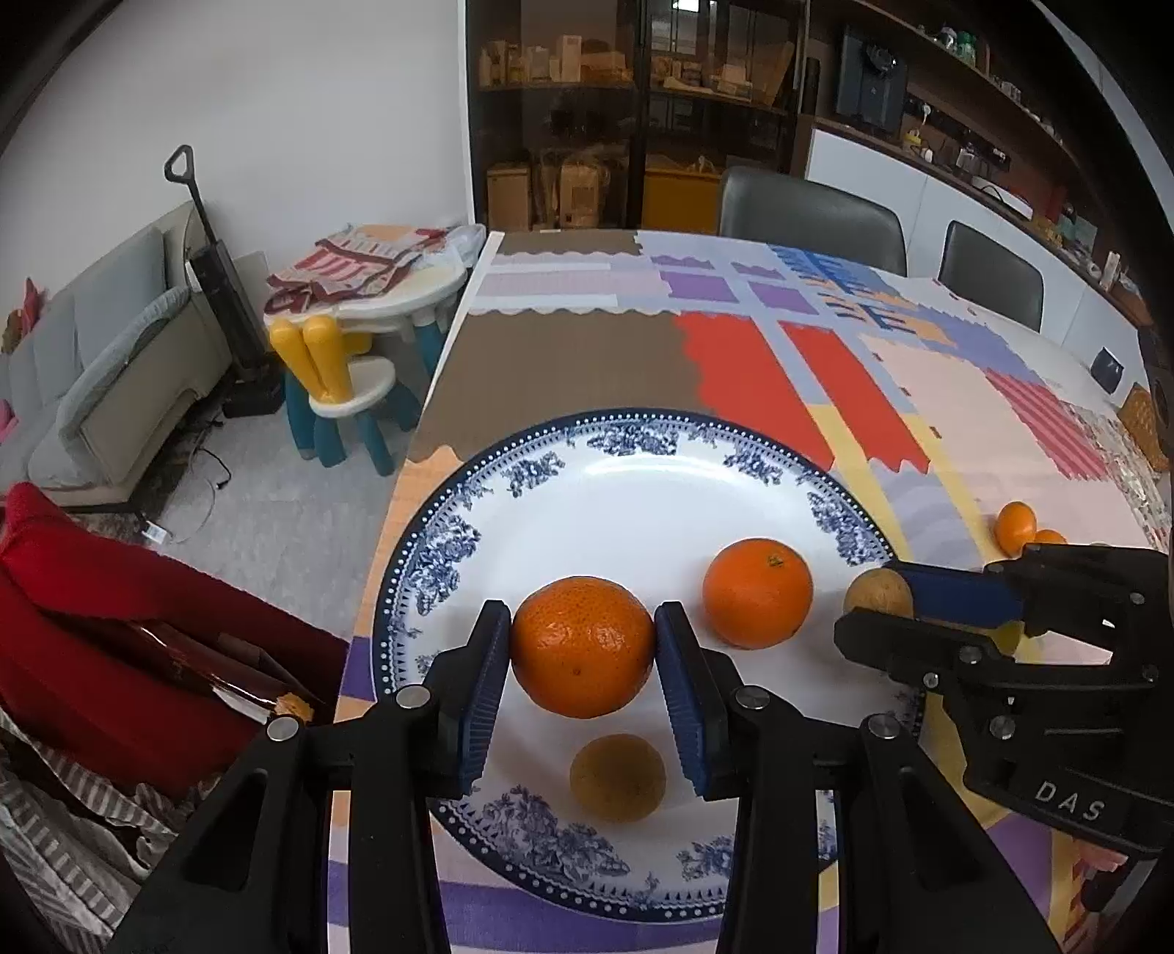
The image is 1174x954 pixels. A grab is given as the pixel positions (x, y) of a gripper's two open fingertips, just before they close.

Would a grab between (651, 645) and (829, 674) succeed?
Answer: No

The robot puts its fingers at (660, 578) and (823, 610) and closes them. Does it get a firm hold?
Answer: Yes

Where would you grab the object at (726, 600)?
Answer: [[680, 564], [812, 656]]

